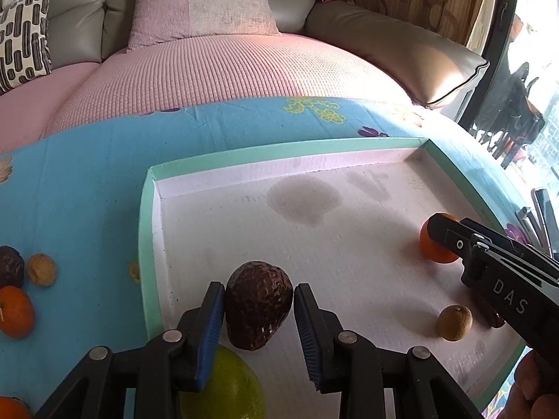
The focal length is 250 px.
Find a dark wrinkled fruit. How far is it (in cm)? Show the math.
Pixel: (260, 290)
Edge pixels: (224, 299), (288, 312)
Apparent size = √((288 - 224)² + (312 - 299)²) = 65 px
True size ≈ 3.0 cm
Depth = focal length · true size / apparent size = 250 · 3.0 / 65 = 11.5 cm
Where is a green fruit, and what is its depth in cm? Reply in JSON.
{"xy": [226, 413], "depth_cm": 7.6}
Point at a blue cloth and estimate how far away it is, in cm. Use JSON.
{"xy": [63, 196], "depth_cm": 17.6}
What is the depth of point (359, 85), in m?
0.386
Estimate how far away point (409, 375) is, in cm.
5.6
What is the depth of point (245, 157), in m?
0.182
